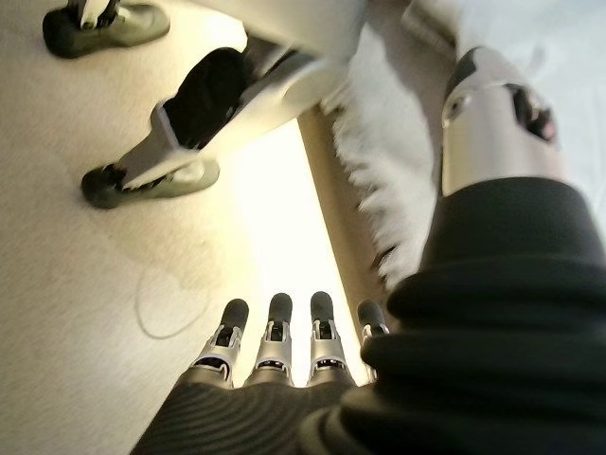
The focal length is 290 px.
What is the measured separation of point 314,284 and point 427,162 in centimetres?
24.7

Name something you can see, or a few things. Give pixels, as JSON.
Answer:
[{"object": "fringed white rug", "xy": [379, 181]}, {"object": "floor", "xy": [85, 265]}]

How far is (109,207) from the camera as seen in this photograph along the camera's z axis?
38.2cm

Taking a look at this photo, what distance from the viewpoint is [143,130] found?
41.1 cm

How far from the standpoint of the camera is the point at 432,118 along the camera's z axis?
256 millimetres

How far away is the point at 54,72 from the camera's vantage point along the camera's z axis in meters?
0.386

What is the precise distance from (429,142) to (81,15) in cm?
49.0

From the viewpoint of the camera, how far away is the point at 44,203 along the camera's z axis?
365mm

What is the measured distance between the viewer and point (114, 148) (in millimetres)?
395

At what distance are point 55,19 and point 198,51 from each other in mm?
184

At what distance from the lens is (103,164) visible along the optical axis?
388 millimetres

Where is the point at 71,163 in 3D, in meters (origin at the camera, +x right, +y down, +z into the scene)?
(-0.295, -0.086, 0.379)

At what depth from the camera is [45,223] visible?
0.362m

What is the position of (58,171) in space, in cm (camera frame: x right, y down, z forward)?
(-30.9, -7.5, 37.4)

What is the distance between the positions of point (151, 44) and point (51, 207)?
274 millimetres
